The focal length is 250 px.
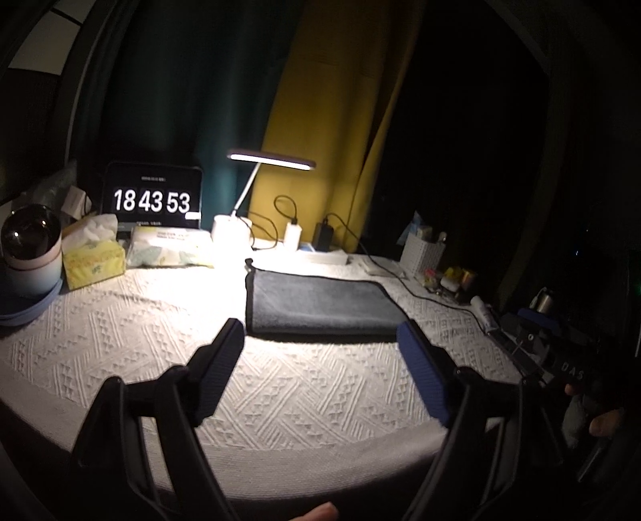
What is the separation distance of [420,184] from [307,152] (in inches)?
15.34

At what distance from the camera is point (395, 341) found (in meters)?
0.405

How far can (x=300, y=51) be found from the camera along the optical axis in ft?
1.414

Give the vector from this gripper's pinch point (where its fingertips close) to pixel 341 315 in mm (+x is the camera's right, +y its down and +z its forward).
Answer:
(38, 63, 287)

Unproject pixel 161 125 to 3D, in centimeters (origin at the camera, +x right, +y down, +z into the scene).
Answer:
(-38.7, -32.8, 44.4)

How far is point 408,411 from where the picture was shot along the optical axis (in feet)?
0.861

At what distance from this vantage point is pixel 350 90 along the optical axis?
489 mm

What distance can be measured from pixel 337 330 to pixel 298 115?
19.02 inches

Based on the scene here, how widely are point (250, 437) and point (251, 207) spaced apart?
540 millimetres

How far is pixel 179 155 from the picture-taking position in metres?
0.502

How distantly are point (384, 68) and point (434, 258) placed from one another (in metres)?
0.569

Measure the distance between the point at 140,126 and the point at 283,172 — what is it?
1.321 feet

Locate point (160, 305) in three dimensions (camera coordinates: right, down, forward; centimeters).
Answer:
(-24.3, 7.1, 31.3)

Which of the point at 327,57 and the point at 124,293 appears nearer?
the point at 124,293

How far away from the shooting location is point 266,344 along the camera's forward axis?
326 millimetres

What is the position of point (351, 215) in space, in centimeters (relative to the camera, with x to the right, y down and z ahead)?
(8.9, -12.3, 67.8)

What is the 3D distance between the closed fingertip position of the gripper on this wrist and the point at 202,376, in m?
0.074

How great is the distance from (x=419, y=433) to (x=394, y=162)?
2.215 ft

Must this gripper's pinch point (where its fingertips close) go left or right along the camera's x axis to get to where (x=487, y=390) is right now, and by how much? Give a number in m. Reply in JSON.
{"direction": "right", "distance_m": 0.055}

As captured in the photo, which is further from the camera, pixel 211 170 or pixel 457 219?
pixel 457 219

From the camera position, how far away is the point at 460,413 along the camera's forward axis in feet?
0.170

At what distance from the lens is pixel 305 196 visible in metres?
0.626

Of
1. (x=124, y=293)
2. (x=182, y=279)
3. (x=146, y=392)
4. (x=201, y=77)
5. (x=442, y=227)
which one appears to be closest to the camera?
(x=146, y=392)

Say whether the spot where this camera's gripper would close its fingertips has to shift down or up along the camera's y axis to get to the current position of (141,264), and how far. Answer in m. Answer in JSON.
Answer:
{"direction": "up", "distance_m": 0.025}

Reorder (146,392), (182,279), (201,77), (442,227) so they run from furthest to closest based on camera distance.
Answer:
(442,227)
(201,77)
(182,279)
(146,392)

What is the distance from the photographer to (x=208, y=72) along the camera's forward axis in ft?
1.387

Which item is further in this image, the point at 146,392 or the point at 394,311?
the point at 394,311
